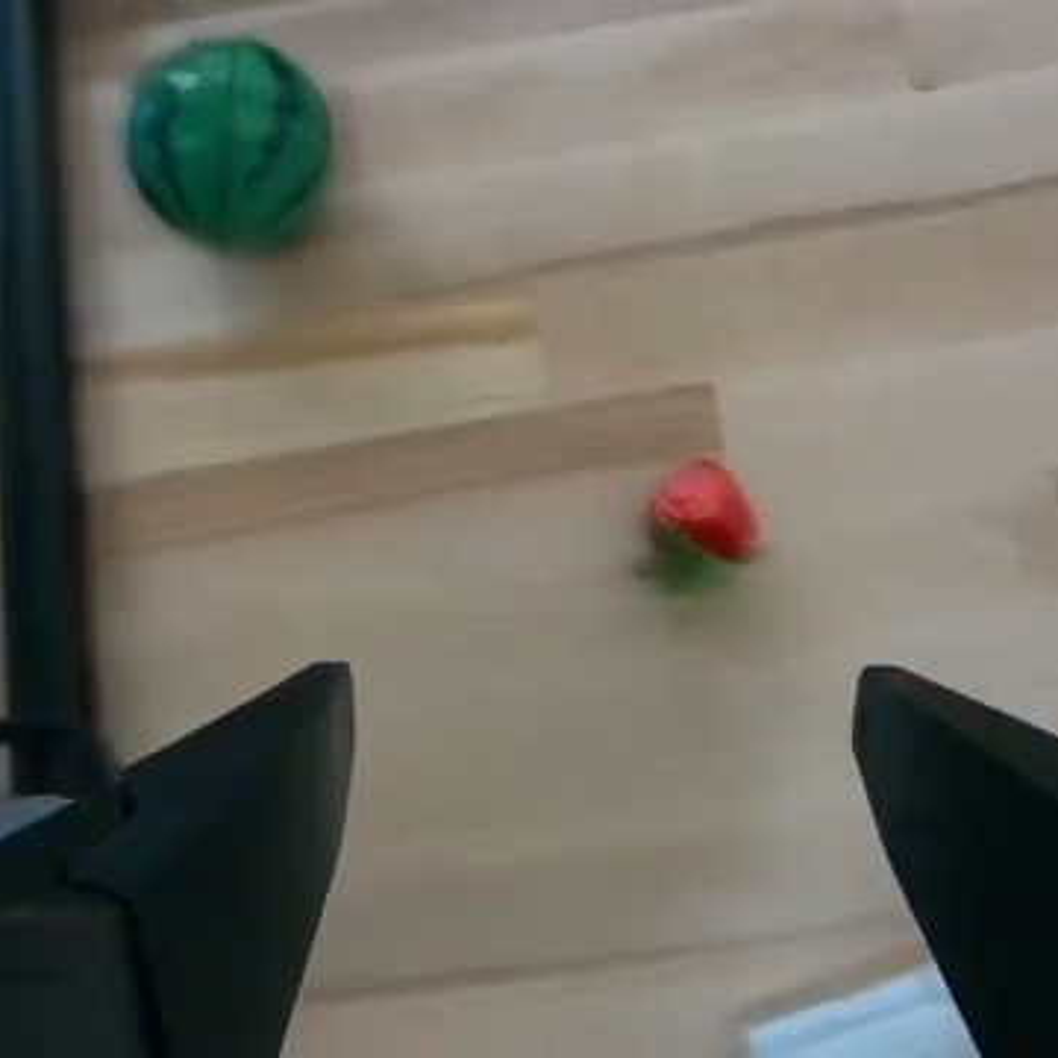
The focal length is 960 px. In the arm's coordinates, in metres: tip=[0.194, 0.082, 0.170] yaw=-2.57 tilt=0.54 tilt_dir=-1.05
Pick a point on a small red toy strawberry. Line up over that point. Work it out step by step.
Small red toy strawberry: at (700, 515)
Where the gripper would land: (540, 715)
Offset right in the image ≈ 0.044 m
Offset up in the image ≈ 0.055 m
Image right, in the arm's axes = (cos(yaw), sin(yaw)) = (cos(-2.57), sin(-2.57)) = (-0.841, -0.541)
Image up, in the arm's axes = (-sin(yaw), cos(yaw)) = (0.541, -0.841)
Move = offset right * image right + offset up * image up = 0.044 * (-0.841, -0.541) + 0.055 * (0.541, -0.841) = (-0.007, -0.070) m
New position = tip + move = (0.194, 0.082) + (-0.007, -0.070) = (0.187, 0.012) m
Distance to move = sqrt((-0.007)^2 + (-0.070)^2) = 0.070 m
Already lined up (within 0.02 m)? 0.070 >= 0.02, so no
